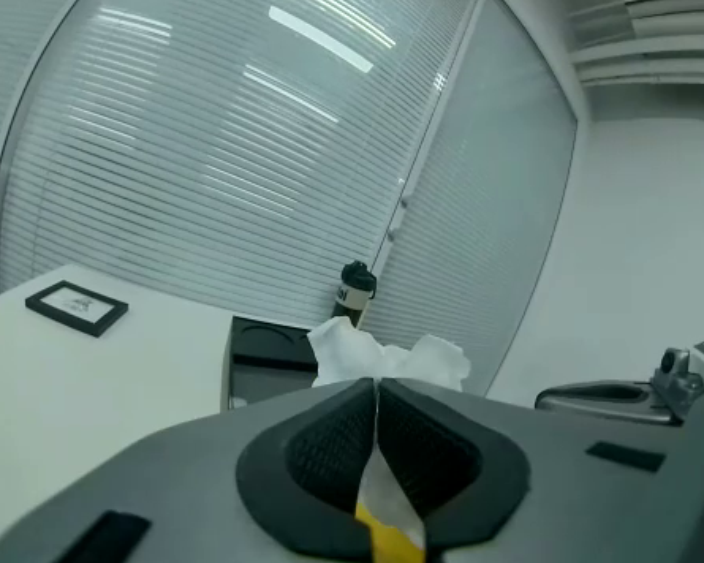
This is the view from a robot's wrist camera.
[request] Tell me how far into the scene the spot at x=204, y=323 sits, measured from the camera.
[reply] 44.4 centimeters, roughly.
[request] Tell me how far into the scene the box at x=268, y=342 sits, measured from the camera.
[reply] 33.3 centimeters, roughly.
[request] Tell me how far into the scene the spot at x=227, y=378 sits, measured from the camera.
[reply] 25.4 centimeters, roughly.
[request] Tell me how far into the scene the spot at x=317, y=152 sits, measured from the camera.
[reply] 52.1 centimeters, roughly.
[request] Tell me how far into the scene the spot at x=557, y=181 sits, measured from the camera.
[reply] 98.2 centimeters, roughly.
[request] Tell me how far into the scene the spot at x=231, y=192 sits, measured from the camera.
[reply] 47.7 centimeters, roughly.
